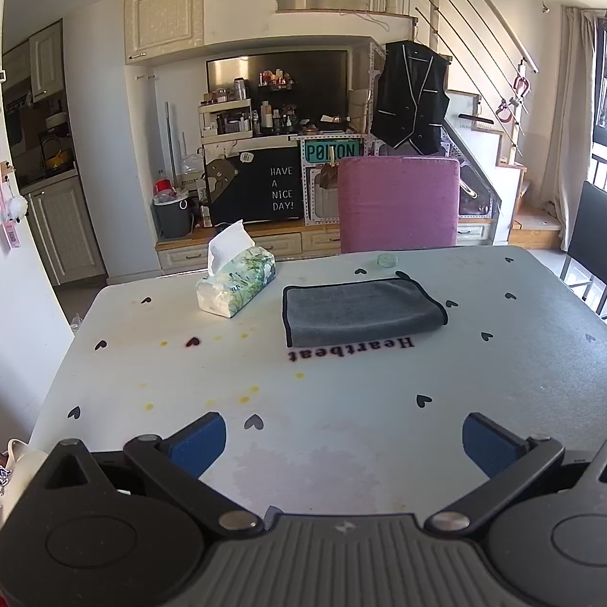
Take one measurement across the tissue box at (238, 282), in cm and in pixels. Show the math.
Physical size ~ 9.0 cm
Edge pixels: (225, 264), (250, 300)
Size in the image = sqrt((250 - 225)**2 + (300 - 264)**2) = 44 px
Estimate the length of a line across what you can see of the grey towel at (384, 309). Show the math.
Physical size ~ 30.3 cm
Edge pixels: (283, 317), (442, 305)
Size in the image = sqrt((442 - 283)**2 + (317 - 305)**2) = 159 px
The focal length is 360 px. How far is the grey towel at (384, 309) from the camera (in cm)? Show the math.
Depth = focal length * physical size / size in the image = 360 * 30.3 / 159 = 68.6 cm
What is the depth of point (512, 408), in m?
0.520
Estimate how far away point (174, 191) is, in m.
2.087
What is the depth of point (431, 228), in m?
2.164
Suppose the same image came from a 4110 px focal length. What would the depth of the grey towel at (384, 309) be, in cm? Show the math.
Depth = focal length * physical size / size in the image = 4110 * 30.3 / 159 = 783.2 cm
